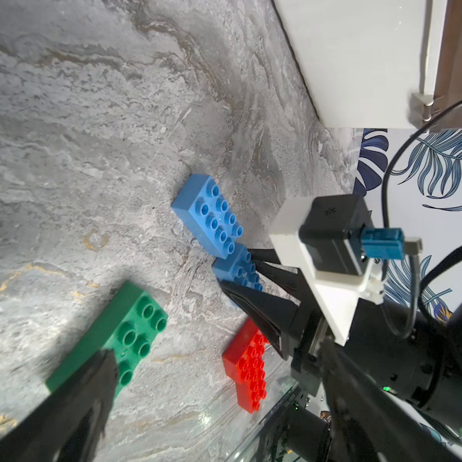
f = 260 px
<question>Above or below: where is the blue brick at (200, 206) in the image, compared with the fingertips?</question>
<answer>above</answer>
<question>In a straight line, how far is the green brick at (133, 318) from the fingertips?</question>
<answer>0.076 m</answer>
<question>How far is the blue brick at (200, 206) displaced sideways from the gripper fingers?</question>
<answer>0.013 m to the left</answer>
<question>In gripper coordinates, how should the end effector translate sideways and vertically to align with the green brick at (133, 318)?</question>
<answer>0.050 m to the left, 0.030 m down</answer>
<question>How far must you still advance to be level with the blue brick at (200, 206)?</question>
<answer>0.102 m</answer>
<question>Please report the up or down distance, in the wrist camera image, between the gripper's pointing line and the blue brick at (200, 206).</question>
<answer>0.014 m up</answer>
